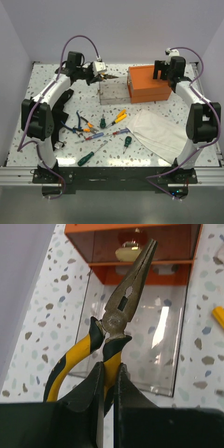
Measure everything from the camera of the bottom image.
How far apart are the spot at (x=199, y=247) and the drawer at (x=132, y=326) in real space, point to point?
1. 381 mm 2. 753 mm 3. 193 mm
3. 193 mm

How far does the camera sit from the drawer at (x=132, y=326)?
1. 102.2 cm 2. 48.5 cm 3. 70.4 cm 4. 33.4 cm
4. 33.4 cm

